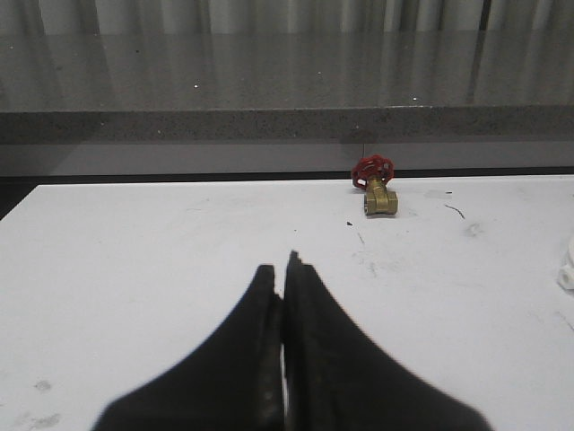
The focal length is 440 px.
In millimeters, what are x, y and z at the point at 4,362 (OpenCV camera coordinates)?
(-202, 118, 315)

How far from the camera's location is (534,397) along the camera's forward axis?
286 millimetres

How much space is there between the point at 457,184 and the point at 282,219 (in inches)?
9.28

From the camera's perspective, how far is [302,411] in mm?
74

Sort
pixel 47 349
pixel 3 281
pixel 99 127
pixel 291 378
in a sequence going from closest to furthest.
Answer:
pixel 291 378 → pixel 47 349 → pixel 3 281 → pixel 99 127

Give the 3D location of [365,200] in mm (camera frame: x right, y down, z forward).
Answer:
(89, 6, 503)

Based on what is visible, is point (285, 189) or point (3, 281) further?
point (285, 189)

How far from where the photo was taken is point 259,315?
93mm

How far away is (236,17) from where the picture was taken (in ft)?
3.653

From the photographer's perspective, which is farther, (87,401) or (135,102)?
(135,102)

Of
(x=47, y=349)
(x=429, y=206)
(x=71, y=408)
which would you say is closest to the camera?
(x=71, y=408)

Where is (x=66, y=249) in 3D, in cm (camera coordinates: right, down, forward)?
(-21.9, 5.3, 44.0)

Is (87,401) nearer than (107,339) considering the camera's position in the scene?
Yes

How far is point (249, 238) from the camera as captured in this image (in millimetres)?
454

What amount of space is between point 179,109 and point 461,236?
352 millimetres

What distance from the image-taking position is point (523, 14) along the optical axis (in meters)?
1.124

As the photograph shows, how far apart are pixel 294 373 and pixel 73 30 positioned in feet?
4.114

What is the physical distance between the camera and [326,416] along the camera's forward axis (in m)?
0.062

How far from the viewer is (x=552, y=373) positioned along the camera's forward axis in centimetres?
30.2

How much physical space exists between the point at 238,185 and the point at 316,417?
1.665ft

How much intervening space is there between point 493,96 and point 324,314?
1.852 ft

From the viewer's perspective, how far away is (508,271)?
40.1cm

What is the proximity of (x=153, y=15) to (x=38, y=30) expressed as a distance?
0.298 m
